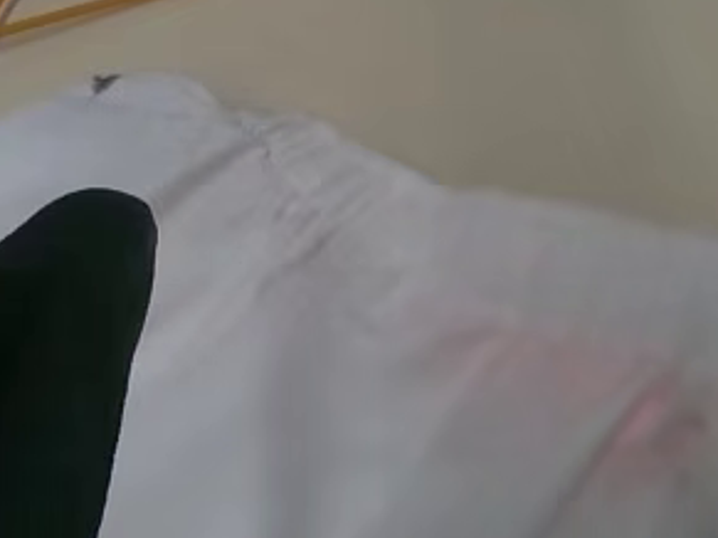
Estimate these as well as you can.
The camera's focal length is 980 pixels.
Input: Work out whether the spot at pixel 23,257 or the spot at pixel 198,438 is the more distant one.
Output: spot at pixel 198,438
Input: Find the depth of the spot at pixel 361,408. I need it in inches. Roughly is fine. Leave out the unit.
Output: 8
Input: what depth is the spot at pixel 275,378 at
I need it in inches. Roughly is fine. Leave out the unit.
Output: 8
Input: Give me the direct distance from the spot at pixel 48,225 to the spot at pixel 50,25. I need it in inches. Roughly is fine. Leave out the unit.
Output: 12
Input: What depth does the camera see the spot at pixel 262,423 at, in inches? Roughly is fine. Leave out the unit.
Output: 8
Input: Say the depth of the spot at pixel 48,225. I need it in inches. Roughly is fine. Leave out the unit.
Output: 4
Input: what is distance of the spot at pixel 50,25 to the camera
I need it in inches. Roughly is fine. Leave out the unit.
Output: 14
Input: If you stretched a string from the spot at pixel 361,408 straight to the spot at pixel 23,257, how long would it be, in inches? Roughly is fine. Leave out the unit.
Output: 5
